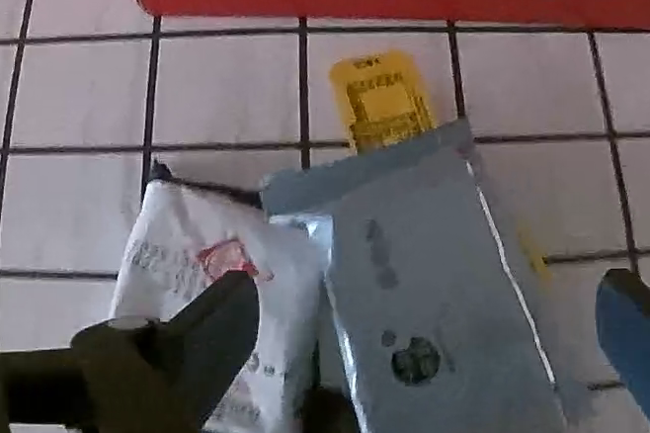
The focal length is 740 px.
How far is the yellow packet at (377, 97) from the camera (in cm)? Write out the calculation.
Actual size ≈ 2.6 cm
Endpoints: (338, 111), (424, 82)
Size in pixels = √((424 − 338)² + (111 − 82)²) = 91 px
Depth = focal length × actual size ÷ size in pixels = 740 × 2.6 ÷ 91 = 21.1 cm
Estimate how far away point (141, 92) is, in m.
0.21
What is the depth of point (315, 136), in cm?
21.5
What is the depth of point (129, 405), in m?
0.07
